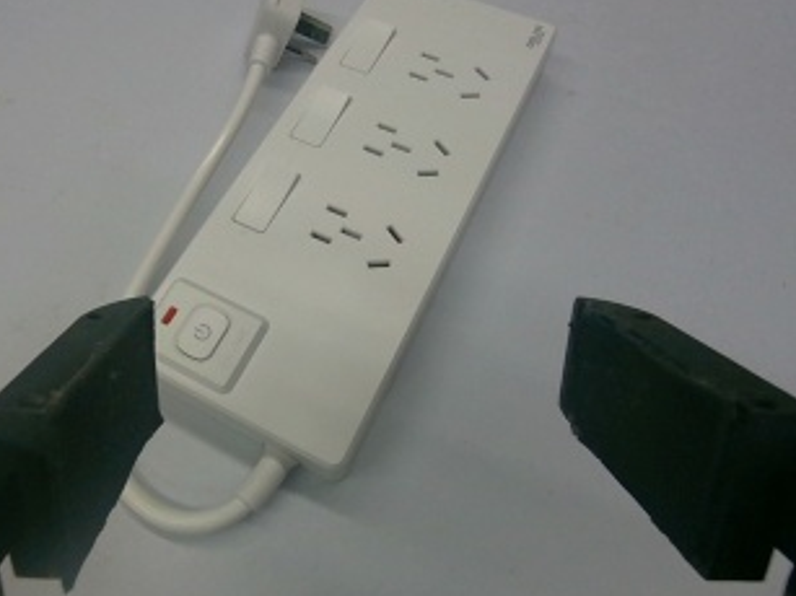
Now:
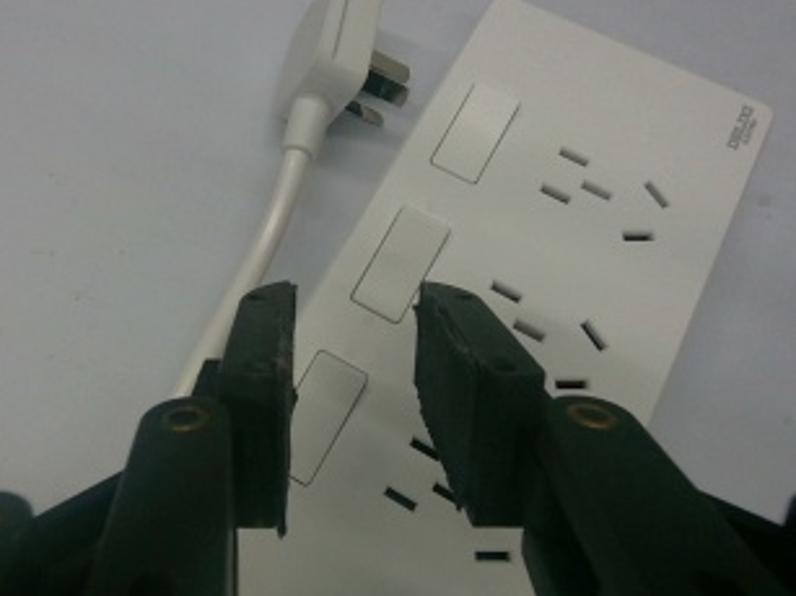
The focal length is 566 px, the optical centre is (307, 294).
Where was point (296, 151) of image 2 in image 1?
[257, 65]
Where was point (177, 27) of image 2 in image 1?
[180, 13]
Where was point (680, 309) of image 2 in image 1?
[495, 133]
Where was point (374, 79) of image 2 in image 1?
[307, 26]
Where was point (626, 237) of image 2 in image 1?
[462, 96]
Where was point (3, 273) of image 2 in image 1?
[65, 157]
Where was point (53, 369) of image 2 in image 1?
[99, 210]
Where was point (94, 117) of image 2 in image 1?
[125, 67]
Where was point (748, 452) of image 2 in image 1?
[560, 236]
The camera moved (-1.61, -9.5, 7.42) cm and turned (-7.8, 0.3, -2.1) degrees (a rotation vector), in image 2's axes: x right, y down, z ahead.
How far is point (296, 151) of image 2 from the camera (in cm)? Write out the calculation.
In image 1: (257, 65)
Lens distortion: small
Corrected for the turn = (257, 65) rotated by (7.8, -0.3, 2.1) degrees = (261, -33)
Disparity in y = -33 - 151 = -184 px
Pixels from centre = -33 - 294 = -327 px
Depth = (focal length · move down - pixels from centre · move ahead) / disparity = (566 · (-9.5) - (-327) · 7.42) / (-184) = (-5377 - (-2426.34)) / (-184) = -2950.66 / (-184) = 16.0 cm
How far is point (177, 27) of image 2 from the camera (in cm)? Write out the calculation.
In image 1: (180, 13)
Lens distortion: small
Corrected for the turn = (180, 13) rotated by (7.8, -0.3, 2.1) degrees = (179, -96)
Disparity in y = -96 - 27 = -123 px
Pixels from centre = -96 - 294 = -390 px
Depth = (focal length · move down - pixels from centre · move ahead) / disparity = (566 · (-9.5) - (-390) · 7.42) / (-123) = (-5377 - (-2893.8)) / (-123) = -2483.2 / (-123) = 20.2 cm
